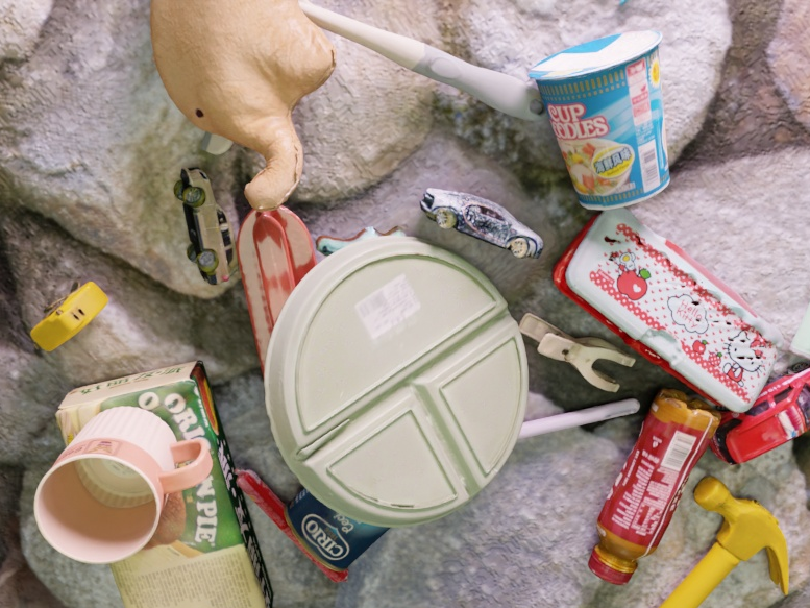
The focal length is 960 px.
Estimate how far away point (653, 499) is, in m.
0.80
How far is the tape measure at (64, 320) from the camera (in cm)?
74.5
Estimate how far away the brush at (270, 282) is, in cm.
74.7
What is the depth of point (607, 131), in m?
0.67
